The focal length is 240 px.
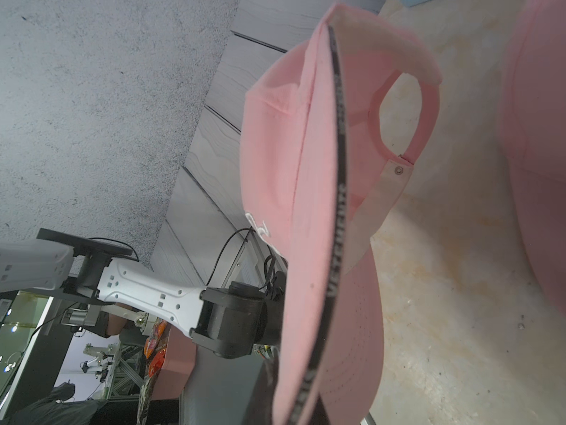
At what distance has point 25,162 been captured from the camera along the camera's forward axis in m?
0.415

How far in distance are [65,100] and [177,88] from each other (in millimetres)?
174

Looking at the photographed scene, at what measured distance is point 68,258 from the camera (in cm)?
32.1

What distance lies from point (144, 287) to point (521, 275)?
1.330ft

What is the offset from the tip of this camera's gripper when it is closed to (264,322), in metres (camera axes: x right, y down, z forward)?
(-0.028, 0.091, 0.238)

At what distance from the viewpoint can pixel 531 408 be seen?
0.153 meters

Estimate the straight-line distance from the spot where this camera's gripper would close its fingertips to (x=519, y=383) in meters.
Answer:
0.191

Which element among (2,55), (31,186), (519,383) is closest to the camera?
(519,383)

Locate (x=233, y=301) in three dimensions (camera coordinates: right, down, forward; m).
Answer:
(-0.064, 0.108, 0.299)

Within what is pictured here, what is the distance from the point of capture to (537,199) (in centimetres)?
18.7

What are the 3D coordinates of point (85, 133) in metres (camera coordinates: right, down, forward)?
(-0.349, -0.129, 0.431)

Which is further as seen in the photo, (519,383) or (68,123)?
(68,123)

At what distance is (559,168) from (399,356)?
19.8 centimetres

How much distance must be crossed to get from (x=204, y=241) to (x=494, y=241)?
0.542 metres

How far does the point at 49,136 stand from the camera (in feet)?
1.362

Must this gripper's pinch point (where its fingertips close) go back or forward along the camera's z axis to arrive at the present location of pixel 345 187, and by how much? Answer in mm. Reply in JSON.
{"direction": "back", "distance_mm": 35}

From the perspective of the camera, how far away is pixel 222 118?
49.3cm

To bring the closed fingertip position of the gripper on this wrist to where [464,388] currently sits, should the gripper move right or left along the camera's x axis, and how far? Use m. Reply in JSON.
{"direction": "right", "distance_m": 0.148}

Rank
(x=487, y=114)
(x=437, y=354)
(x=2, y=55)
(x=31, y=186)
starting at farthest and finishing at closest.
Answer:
(x=31, y=186) > (x=2, y=55) > (x=487, y=114) > (x=437, y=354)

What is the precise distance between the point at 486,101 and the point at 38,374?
108.5 cm

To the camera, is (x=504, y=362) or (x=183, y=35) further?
(x=183, y=35)

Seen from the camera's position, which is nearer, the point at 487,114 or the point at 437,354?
the point at 437,354

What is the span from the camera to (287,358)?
0.059 meters

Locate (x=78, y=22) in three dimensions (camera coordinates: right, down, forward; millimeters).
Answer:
(-309, -267, 378)

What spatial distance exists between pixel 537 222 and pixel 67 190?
665mm

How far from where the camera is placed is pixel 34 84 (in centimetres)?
38.4

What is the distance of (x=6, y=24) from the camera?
35.3cm
